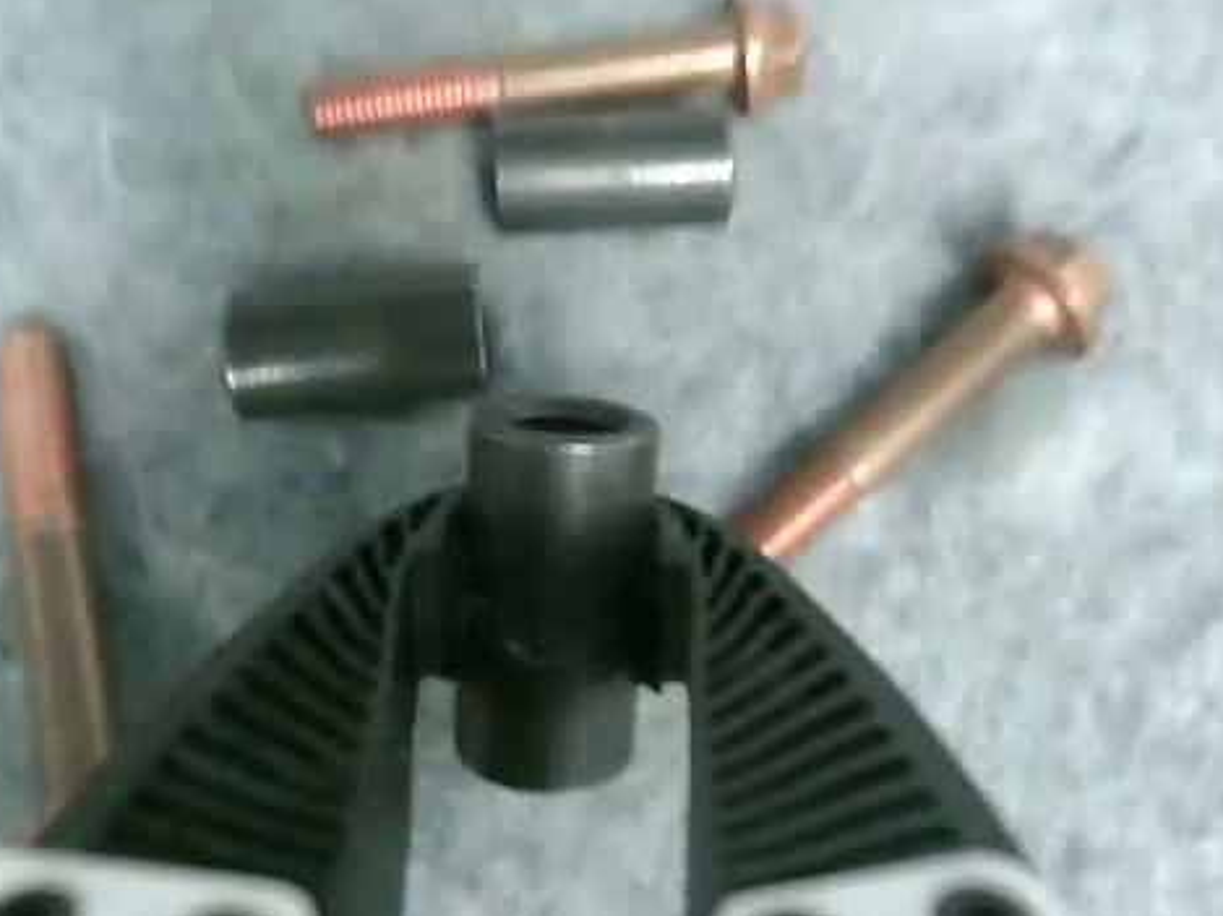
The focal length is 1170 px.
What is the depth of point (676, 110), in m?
0.167
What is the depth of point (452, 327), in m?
0.152
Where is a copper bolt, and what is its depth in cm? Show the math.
Position in the image: (1046, 298)
Edges: (816, 536), (1083, 253)
Size in the image = sqrt((1083 - 816)**2 + (536 - 253)**2) = 389 px
Actual size ~ 5.3 cm
Distance = focal length * actual size / size in the image = 1170 * 5.3 / 389 = 15.9 cm
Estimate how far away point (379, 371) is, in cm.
15.1
